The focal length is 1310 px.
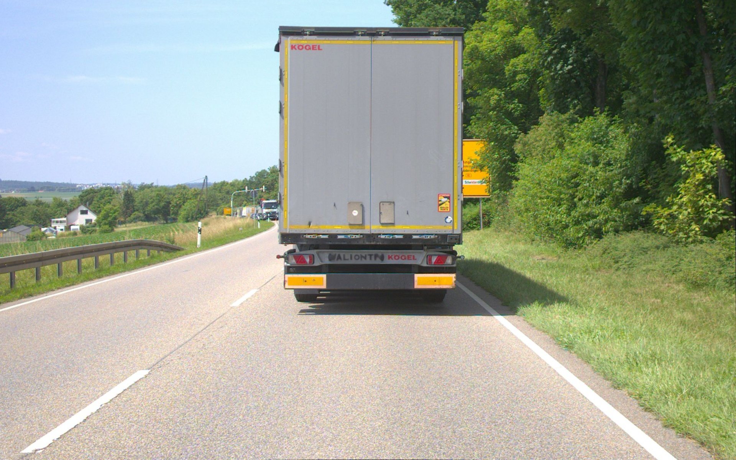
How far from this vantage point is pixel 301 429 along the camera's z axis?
9.03 metres

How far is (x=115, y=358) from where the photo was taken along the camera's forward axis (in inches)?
529

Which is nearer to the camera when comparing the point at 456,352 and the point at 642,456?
the point at 642,456

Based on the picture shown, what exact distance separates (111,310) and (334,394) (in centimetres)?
996

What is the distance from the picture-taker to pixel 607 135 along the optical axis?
122 ft

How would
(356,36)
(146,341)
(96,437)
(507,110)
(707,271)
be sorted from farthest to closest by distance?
(507,110) > (707,271) > (356,36) > (146,341) > (96,437)

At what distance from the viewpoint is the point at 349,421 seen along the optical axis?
947cm

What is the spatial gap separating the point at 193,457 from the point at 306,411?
2013 mm

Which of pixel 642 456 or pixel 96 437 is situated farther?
pixel 96 437

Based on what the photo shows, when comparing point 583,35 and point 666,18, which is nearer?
point 666,18

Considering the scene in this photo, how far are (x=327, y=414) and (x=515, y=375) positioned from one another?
2897 mm

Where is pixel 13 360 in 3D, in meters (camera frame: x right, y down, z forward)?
(-3.65, 1.39, 13.61)

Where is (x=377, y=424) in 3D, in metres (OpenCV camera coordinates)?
(0.08, 1.39, 9.22)

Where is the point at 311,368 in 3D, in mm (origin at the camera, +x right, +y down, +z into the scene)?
(-516, 1346, 12469)

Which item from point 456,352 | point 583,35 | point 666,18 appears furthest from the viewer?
point 583,35

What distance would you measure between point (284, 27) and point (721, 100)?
12928 mm

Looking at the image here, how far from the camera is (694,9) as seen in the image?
92.8ft

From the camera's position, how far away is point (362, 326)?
55.4 feet

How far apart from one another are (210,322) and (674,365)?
7.21 m

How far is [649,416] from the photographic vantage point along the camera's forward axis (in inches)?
387

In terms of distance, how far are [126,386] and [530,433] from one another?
3.78 metres

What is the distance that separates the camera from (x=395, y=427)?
9.18 metres

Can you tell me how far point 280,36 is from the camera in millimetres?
17300
